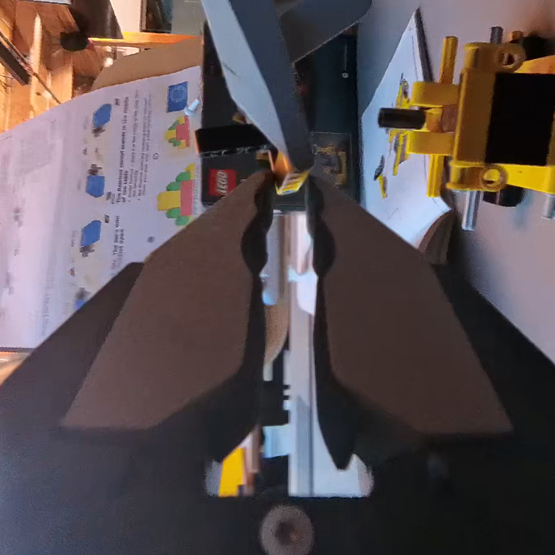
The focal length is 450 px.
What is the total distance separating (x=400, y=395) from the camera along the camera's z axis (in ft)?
0.23

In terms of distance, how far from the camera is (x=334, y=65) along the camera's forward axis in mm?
340

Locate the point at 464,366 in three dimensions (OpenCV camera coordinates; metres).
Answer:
(0.031, 0.013, 0.075)

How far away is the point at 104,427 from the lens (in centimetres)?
6.9

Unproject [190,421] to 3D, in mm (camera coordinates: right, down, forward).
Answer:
(-12, 20, 70)

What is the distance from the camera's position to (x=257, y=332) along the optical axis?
85mm

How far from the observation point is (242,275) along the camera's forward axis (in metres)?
0.09

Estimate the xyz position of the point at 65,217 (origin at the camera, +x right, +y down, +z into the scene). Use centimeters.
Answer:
(-22.7, -7.1, 49.2)

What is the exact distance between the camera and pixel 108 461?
66 mm

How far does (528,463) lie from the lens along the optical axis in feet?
0.21

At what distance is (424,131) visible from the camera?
150mm

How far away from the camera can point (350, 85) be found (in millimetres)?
343
